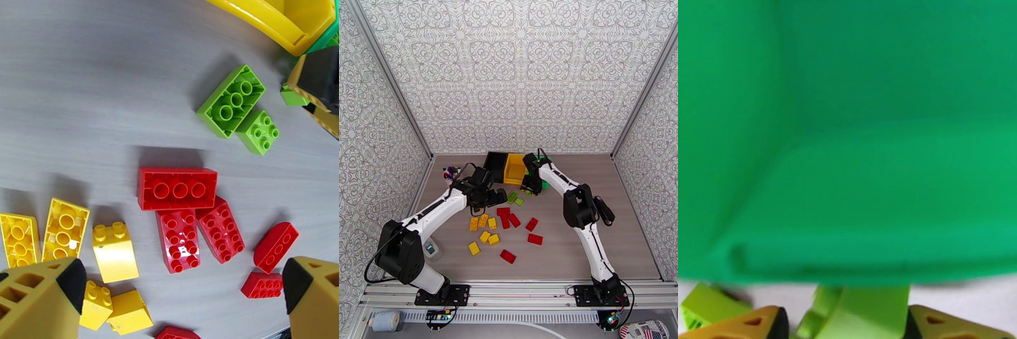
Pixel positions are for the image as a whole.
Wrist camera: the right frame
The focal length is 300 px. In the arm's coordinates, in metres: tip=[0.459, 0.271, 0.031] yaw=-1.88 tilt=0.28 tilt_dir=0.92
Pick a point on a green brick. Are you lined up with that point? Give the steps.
Green brick: at (860, 325)
Spot straight below the gripper: (855, 320)
Offset right in the image ≈ 0.006 m
Offset up in the image ≈ 0.019 m
Image right, in the arm's axes = (cos(yaw), sin(yaw)) = (cos(-1.88), sin(-1.88)) = (-0.304, -0.953)
Image up, in the arm's axes = (-sin(yaw), cos(yaw)) = (0.953, -0.304)
Move = offset right × image right + offset up × image up = 0.006 × (-0.304, -0.953) + 0.019 × (0.953, -0.304) = (0.016, -0.011) m
New position = tip + move = (0.459, 0.271) + (0.016, -0.011) = (0.475, 0.260) m
Length of the move = √(0.016² + (-0.011)²) = 0.019 m
Lined up (within 0.02 m)? 0.019 < 0.02, so yes
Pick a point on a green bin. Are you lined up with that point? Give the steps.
Green bin: at (850, 94)
Spot straight below the gripper: (855, 320)
Offset right in the image ≈ -0.003 m
Offset up in the image ≈ 0.069 m
Image right, in the arm's axes = (cos(yaw), sin(yaw)) = (cos(-1.88), sin(-1.88)) = (-0.304, -0.953)
Image up, in the arm's axes = (-sin(yaw), cos(yaw)) = (0.953, -0.304)
Move = offset right × image right + offset up × image up = -0.003 × (-0.304, -0.953) + 0.069 × (0.953, -0.304) = (0.067, -0.018) m
New position = tip + move = (0.459, 0.271) + (0.067, -0.018) = (0.526, 0.253) m
Length of the move = √(0.067² + (-0.018)²) = 0.069 m
Lined up (within 0.02 m)? 0.069 ≥ 0.02, so no
